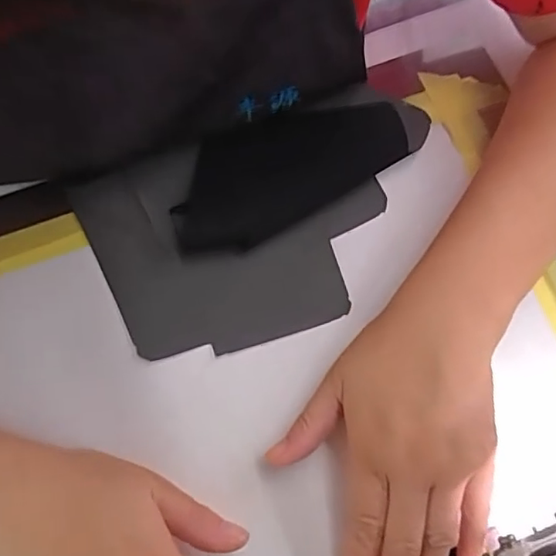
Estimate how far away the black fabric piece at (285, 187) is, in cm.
34.7
